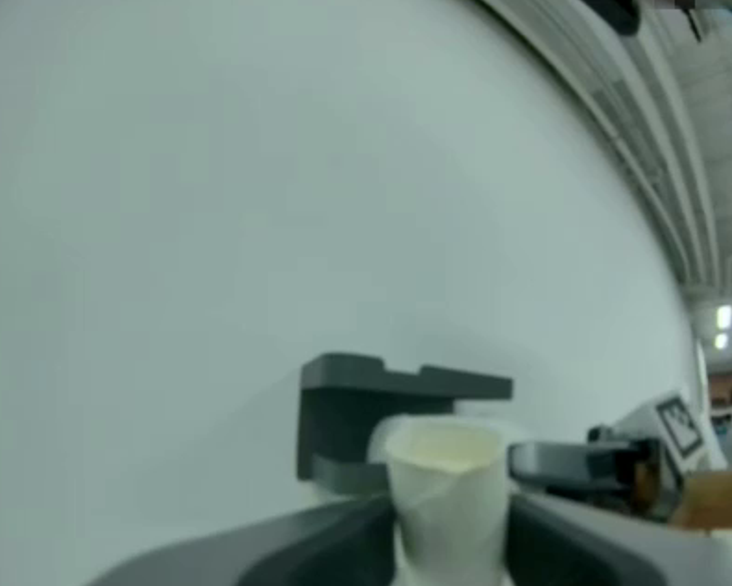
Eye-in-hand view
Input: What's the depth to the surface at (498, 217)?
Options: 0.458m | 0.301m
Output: 0.458m
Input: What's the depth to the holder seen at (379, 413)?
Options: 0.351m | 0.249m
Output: 0.249m
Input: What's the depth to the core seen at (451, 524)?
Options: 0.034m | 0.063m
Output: 0.063m
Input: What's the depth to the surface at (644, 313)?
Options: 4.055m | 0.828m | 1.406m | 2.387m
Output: 0.828m
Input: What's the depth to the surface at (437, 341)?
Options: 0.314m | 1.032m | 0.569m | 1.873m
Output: 0.314m
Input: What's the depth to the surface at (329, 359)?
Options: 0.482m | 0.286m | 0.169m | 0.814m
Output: 0.169m
